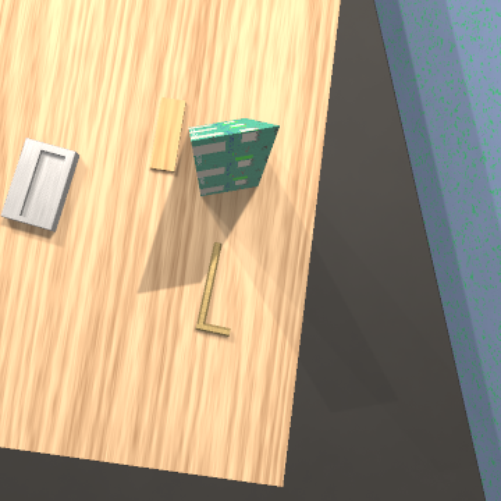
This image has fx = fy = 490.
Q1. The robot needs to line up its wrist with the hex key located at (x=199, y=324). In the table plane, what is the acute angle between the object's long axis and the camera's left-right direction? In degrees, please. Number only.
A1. 78

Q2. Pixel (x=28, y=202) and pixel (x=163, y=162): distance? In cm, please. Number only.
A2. 13

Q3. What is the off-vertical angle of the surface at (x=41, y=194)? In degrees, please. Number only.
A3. 90

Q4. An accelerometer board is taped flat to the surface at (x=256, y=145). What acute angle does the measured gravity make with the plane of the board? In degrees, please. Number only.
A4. 0

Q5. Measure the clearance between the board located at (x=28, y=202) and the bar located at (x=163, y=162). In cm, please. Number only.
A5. 7

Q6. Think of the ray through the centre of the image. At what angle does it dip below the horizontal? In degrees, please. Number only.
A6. 83

